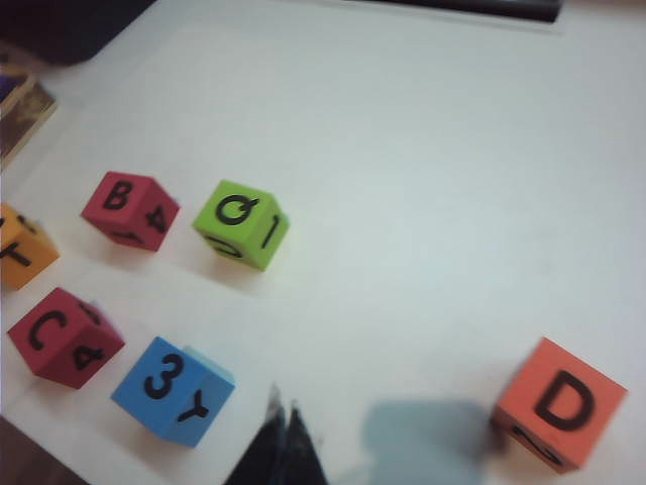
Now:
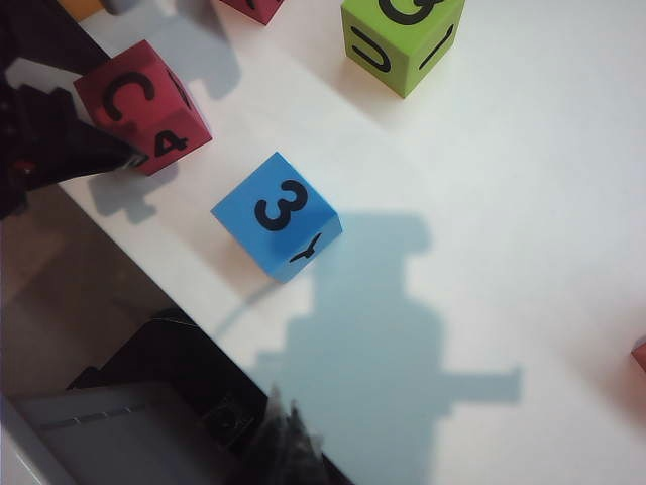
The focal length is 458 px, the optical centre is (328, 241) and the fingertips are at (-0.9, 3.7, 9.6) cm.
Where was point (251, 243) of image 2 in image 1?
[144, 414]
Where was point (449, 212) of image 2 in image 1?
[312, 343]
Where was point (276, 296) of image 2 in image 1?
[187, 463]
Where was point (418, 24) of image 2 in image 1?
[244, 222]
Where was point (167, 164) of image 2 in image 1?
[91, 374]
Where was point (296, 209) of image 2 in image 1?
[175, 376]
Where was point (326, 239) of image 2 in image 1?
[217, 397]
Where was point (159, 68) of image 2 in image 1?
[70, 302]
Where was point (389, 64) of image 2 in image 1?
[239, 251]
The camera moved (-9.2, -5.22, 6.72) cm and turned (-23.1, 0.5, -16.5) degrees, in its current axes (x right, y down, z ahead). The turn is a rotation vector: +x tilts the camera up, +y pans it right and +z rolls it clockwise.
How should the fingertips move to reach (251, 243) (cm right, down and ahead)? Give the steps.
In image 1: (144, 414)
Lens distortion: small
Corrected for the turn = (144, 414) rotated by (23.1, -0.5, 16.5) degrees = (133, 168)
Shift in x = 133 - 251 = -118 px
Pixels from centre = 133 - 328 = -195 px
Depth = (focal length × move right - pixels from centre × move ahead) / shift = (458 × (-9.2) - (-195) × 6.72) / (-118) = (-4213.6 - (-1310.4)) / (-118) = -2903.2 / (-118) = 24.6 cm
Right of the camera = (x - centre x) × depth / focal length = (251 - 328) × 24.6 / 458 = -4.1 cm
Down from the camera = (y - centre y) × depth / focal length = (243 - 241) × 24.6 / 458 = 0.1 cm
Offset = (right, down, depth) - fingertips = (-4.1, 0.1, 24.6) - (-0.9, 3.7, 9.6) = (-3.2, -3.6, 15.0) cm
Is that point where the fingertips would close? no
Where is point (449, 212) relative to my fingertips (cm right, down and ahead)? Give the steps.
In image 1: (312, 343)
Lens distortion: small
Corrected for the turn = (312, 343) rotated by (23.1, -0.5, 16.5) degrees = (307, 149)
Shift in x = 307 - 449 = -142 px
Pixels from centre = 307 - 328 = -21 px
Depth = (focal length × move right - pixels from centre × move ahead) / shift = (458 × (-9.2) - (-21) × 6.72) / (-142) = (-4213.6 - (-141.12)) / (-142) = -4072.48 / (-142) = 28.7 cm
Right of the camera = (x - centre x) × depth / focal length = (449 - 328) × 28.7 / 458 = 7.6 cm
Down from the camera = (y - centre y) × depth / focal length = (212 - 241) × 28.7 / 458 = -1.8 cm
Offset = (right, down, depth) - fingertips = (7.6, -1.8, 28.7) - (-0.9, 3.7, 9.6) = (8.5, -5.5, 19.1) cm
Is that point where the fingertips would close? no
